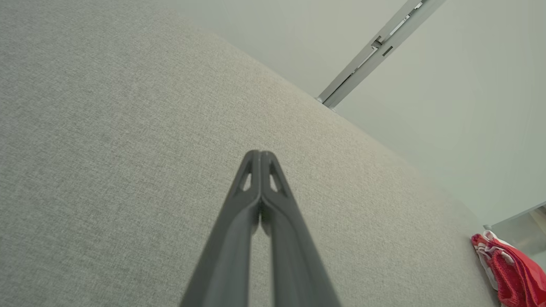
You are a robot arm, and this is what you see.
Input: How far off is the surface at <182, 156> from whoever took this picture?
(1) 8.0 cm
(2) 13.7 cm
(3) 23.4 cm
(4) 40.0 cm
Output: 3
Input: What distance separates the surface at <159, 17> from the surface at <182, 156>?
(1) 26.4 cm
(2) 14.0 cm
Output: 1
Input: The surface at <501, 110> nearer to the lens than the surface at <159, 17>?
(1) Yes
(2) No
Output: 2
